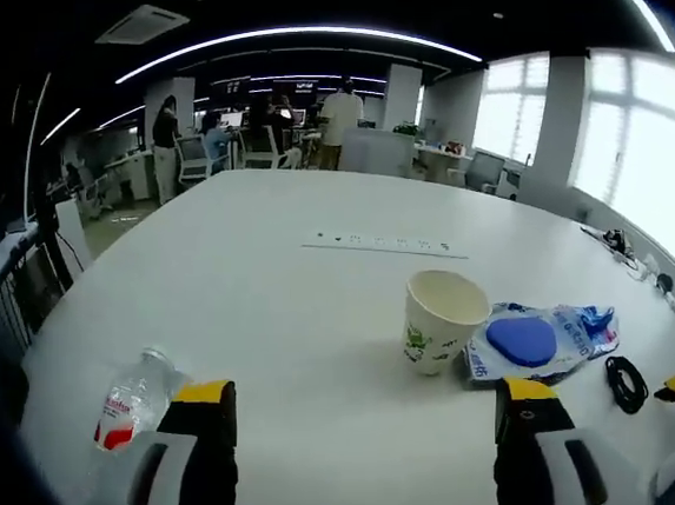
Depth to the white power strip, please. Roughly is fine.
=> 0.41 m
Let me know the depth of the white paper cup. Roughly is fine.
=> 0.22 m
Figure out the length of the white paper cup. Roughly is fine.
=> 0.09 m
